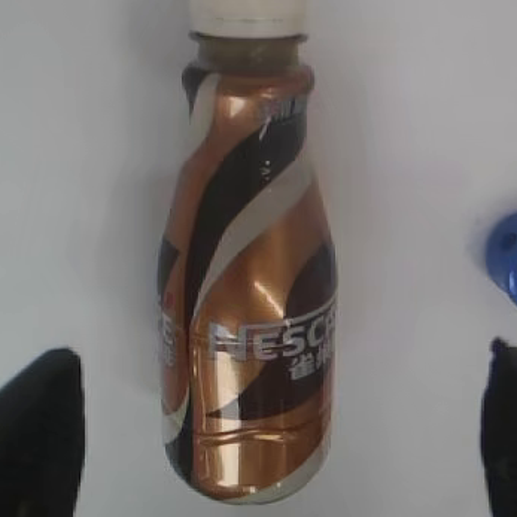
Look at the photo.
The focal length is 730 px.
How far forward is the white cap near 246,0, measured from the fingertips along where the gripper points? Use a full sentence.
In the pointing direction, the distance still to close between the jaws and the white cap near 246,0 is 9.0 centimeters.
